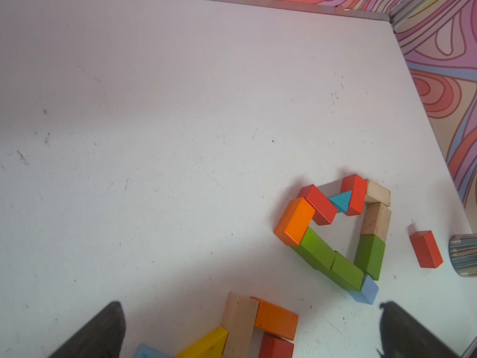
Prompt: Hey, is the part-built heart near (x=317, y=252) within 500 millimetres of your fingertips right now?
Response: Yes

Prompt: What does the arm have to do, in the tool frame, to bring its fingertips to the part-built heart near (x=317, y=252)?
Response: Right: 99 millimetres; down: 176 millimetres; forward: 217 millimetres

